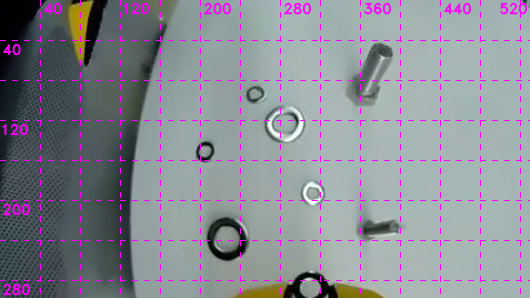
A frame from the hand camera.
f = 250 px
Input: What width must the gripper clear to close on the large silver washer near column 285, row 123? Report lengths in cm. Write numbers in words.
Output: four centimetres
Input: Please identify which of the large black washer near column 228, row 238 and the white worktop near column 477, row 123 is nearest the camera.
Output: the large black washer
